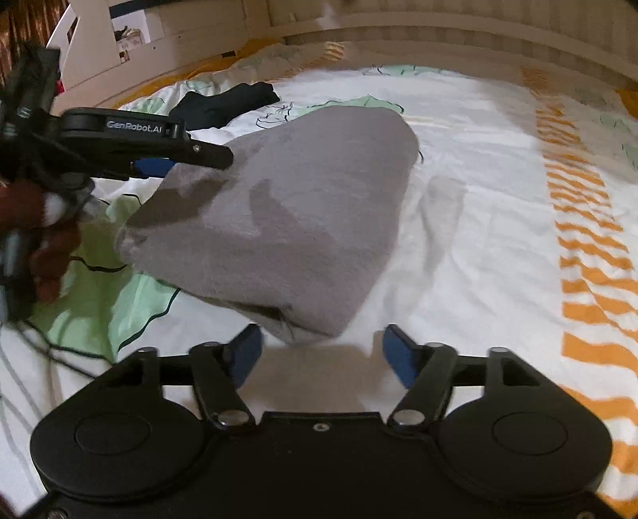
Is distance camera to the surface at (260, 24) smaller than 200 cm?
[A] No
[B] Yes
[B]
So is the black garment at (227, 104) further from the camera than 24 cm, would you say?
[A] No
[B] Yes
[B]
Does the surface at (168, 68) or the surface at (222, 401) sit farther from the camera?
[A] the surface at (222, 401)
[B] the surface at (168, 68)
[B]
Roughly how far is the black garment at (227, 104) from the surface at (260, 24) in the actual scene?
[A] 64.9 cm
[B] 102.7 cm
[B]
Tell me how far into the scene the surface at (123, 92) sits, measured from the camera.
[A] 78.0 cm
[B] 50.8 cm
[C] 119.7 cm
[D] 183.9 cm
[A]
I'm trying to figure out how much farther back the surface at (512, 125) is than the surface at (400, 269). Any idea?
[A] 13.4 cm
[B] 20.5 cm
[B]
Report the depth value at the surface at (470, 176).
[A] 29.6 cm
[B] 18.5 cm
[A]
Let me check the distance from the surface at (168, 68) to the surface at (400, 269).
[A] 62.2 cm
[B] 502.2 cm
[C] 250.3 cm
[D] 124.8 cm
[D]
